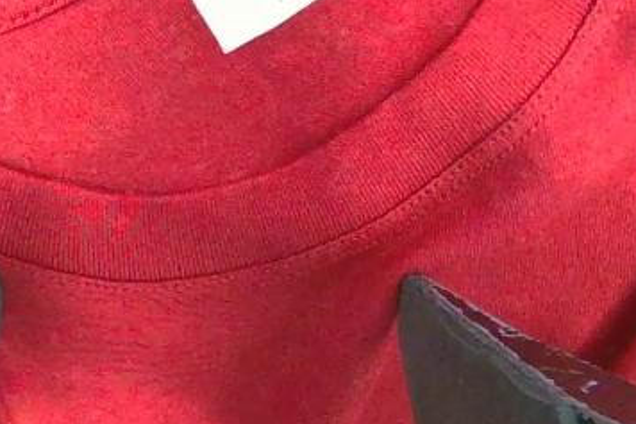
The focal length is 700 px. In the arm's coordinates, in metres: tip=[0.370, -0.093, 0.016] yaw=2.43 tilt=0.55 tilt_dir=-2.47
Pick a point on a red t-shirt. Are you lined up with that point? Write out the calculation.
Red t-shirt: at (529, 106)
Spot straight below the gripper: (194, 288)
Gap right in the picture ~ 0.067 m
Gap up in the picture ~ 0.039 m
Picture right, in the arm's axes = (cos(yaw), sin(yaw)) = (cos(2.43), sin(2.43)) = (-0.757, 0.653)
Picture up, in the arm's axes = (-sin(yaw), cos(yaw)) = (-0.653, -0.757)
Move = gap right * picture right + gap up * picture up = 0.067 * (-0.757, 0.653) + 0.039 * (-0.653, -0.757) = (-0.076, 0.014) m
New position = tip + move = (0.370, -0.093) + (-0.076, 0.014) = (0.294, -0.079) m
Length of the move = sqrt((-0.076)**2 + 0.014**2) = 0.077 m
Lined up (within 0.02 m)? 0.077 >= 0.02, so no
